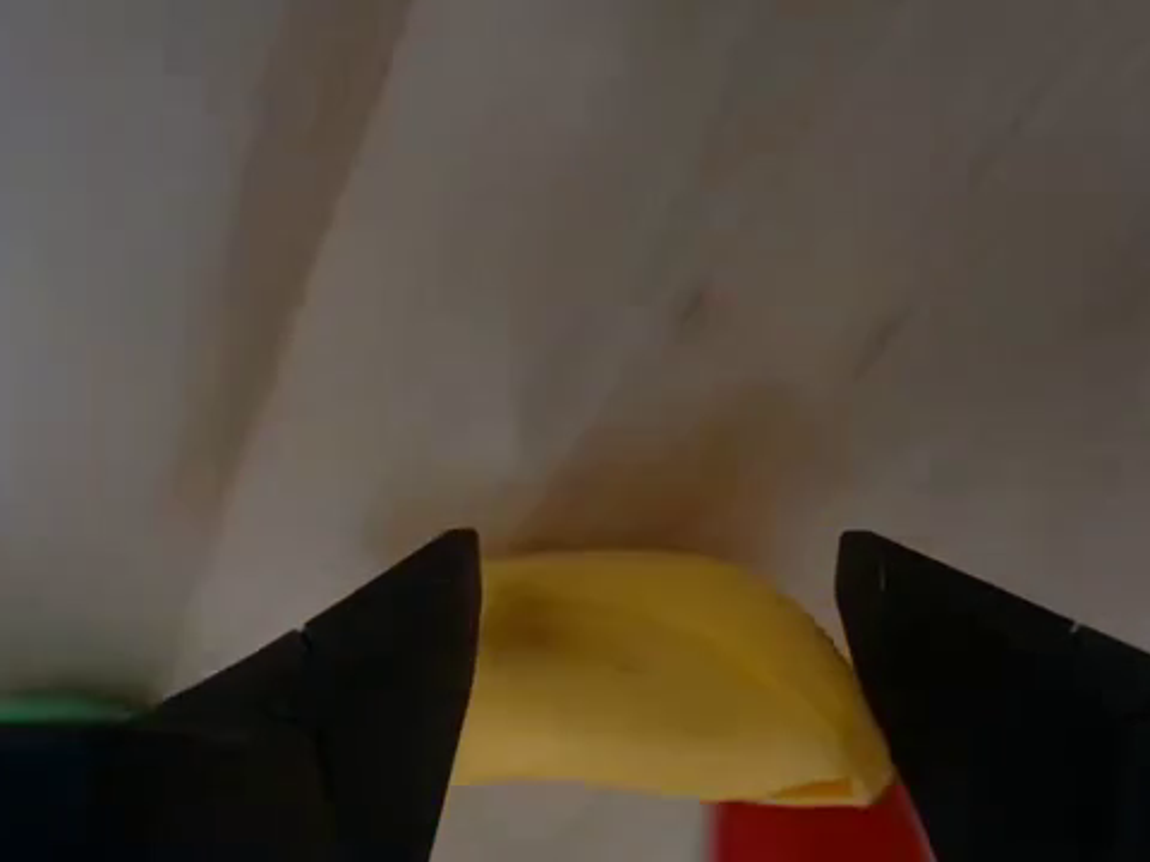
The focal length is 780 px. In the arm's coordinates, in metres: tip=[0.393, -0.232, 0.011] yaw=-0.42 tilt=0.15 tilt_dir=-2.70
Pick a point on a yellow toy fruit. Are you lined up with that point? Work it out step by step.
Yellow toy fruit: pixel (657, 683)
Where the gripper would land: (662, 556)
Error right in the image ~ 0.000 m
Error up in the image ~ -0.011 m
Image right, in the arm's axes = (cos(yaw), sin(yaw)) = (cos(-0.42), sin(-0.42)) = (0.913, -0.408)
Image up, in the arm's axes = (-sin(yaw), cos(yaw)) = (0.408, 0.913)
Move = error right * image right + error up * image up = 0.000 * (0.913, -0.408) + (-0.011) * (0.408, 0.913) = (-0.004, -0.010) m
Target = tip + move = (0.393, -0.232) + (-0.004, -0.010) = (0.389, -0.242) m
Length of the move = sqrt((-0.004)**2 + (-0.010)**2) = 0.011 m
Lined up (within 0.02 m)? 0.011 < 0.02, so yes
